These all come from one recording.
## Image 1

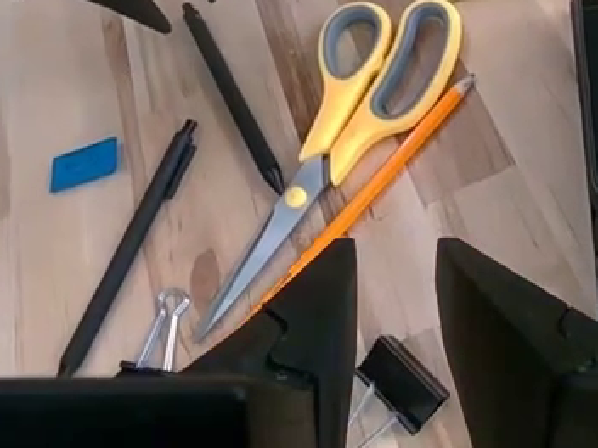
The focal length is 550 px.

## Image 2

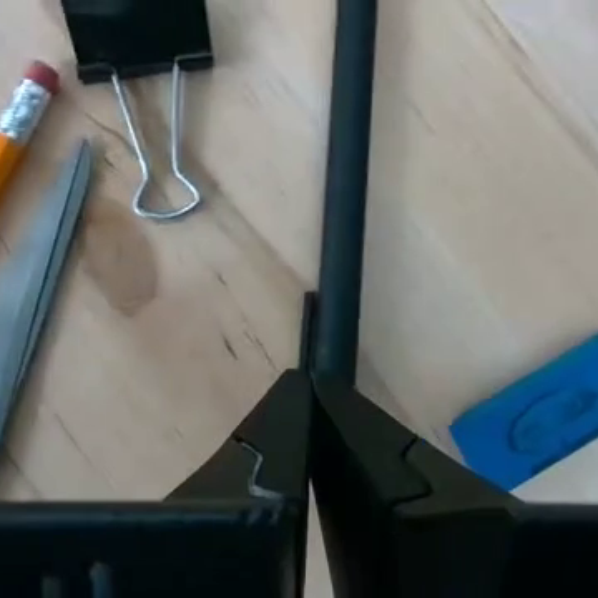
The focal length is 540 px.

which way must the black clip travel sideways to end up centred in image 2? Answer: Right.
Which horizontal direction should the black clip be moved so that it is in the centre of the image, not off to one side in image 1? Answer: Left.
